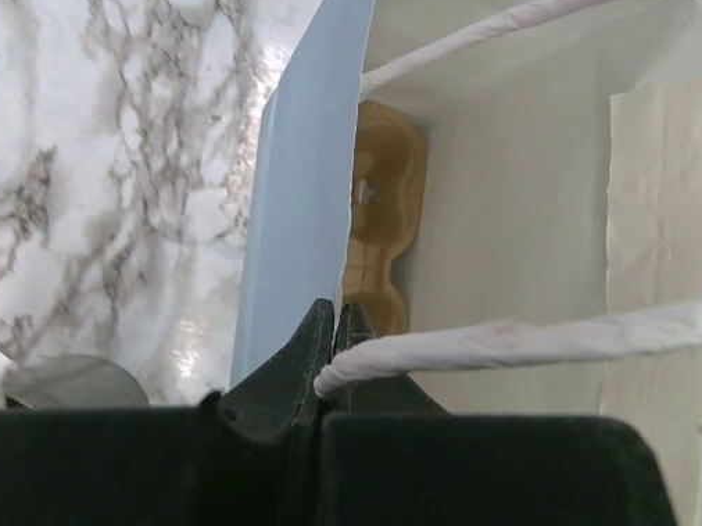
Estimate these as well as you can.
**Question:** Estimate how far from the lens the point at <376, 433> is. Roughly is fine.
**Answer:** 3 cm.

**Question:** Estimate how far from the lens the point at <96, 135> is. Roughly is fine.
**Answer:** 40 cm.

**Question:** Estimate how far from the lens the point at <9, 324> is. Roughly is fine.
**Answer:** 38 cm.

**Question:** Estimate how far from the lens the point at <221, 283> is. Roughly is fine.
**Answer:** 41 cm.

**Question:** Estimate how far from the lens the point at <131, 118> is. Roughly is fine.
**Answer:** 41 cm.

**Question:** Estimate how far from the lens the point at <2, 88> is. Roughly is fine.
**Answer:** 39 cm.

